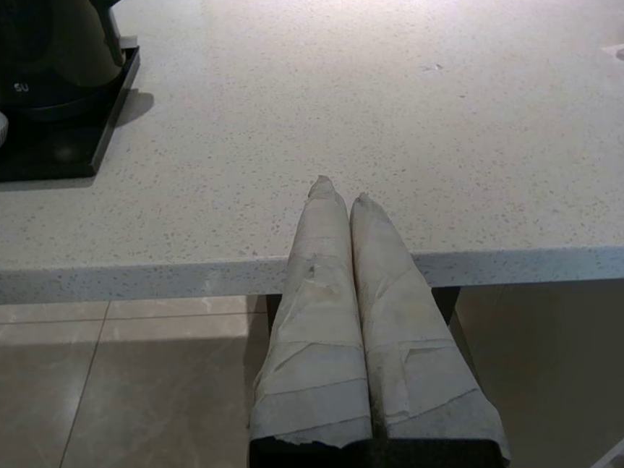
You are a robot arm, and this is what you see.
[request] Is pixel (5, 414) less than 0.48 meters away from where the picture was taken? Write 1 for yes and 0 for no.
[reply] 0
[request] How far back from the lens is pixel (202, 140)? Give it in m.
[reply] 0.420 meters
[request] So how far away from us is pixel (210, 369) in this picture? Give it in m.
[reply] 1.218 meters
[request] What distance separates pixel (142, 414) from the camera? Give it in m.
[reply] 1.128 meters
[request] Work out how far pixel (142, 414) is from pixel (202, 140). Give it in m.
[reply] 0.939 meters
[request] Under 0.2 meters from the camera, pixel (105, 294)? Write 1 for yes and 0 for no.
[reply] 0
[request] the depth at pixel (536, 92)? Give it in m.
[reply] 0.471 meters
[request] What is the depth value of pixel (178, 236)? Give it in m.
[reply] 0.330 meters
